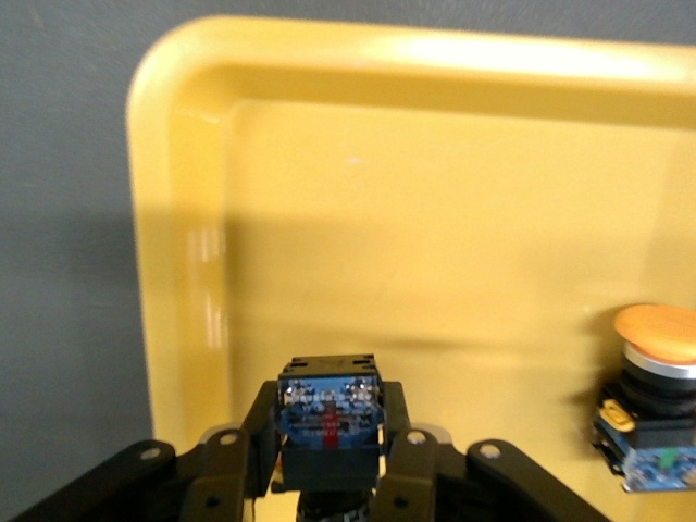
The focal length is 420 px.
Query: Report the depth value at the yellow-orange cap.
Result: Roughly 6.7 inches from the viewpoint.
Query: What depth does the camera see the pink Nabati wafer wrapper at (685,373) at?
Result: The camera can't see the pink Nabati wafer wrapper from here.
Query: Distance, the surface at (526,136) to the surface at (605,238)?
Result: My estimate is 2.3 inches.
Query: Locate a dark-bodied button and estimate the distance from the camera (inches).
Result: (325,419), 5.2 inches
